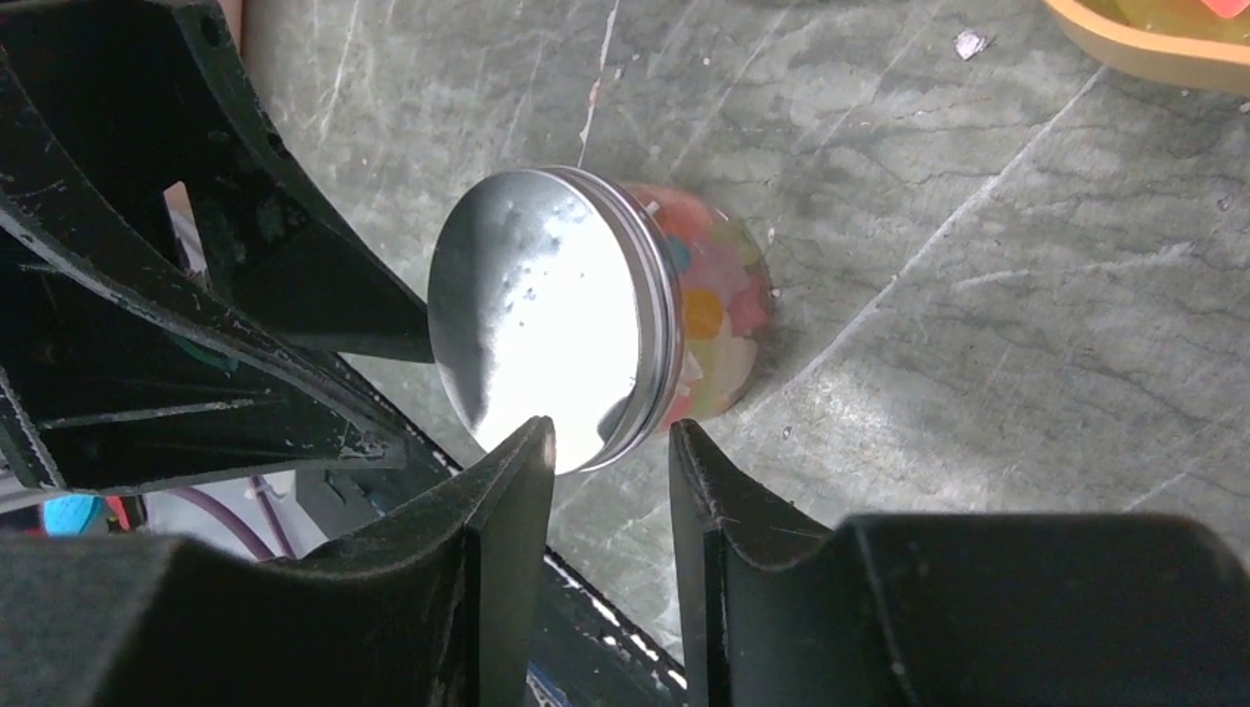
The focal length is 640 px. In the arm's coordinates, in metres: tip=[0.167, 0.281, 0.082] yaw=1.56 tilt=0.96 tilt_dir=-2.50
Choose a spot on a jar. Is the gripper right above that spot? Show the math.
Jar: at (600, 301)
Where the gripper would land: (629, 425)
Error right in the picture ≈ -0.006 m
Error up in the picture ≈ 0.030 m
Picture right, in the arm's axes = (cos(yaw), sin(yaw)) = (cos(1.56), sin(1.56)) = (0.011, 1.000)
Picture up, in the arm's axes = (-sin(yaw), cos(yaw)) = (-1.000, 0.011)
Move = error right * picture right + error up * picture up = -0.006 * (0.011, 1.000) + 0.030 * (-1.000, 0.011) = (-0.030, -0.006) m
Goal = tip + move = (0.167, 0.281) + (-0.030, -0.006) = (0.137, 0.275) m
Distance to move = sqrt((-0.030)^2 + (-0.006)^2) = 0.031 m
Lined up (within 0.02 m)? 0.031 >= 0.02, so no
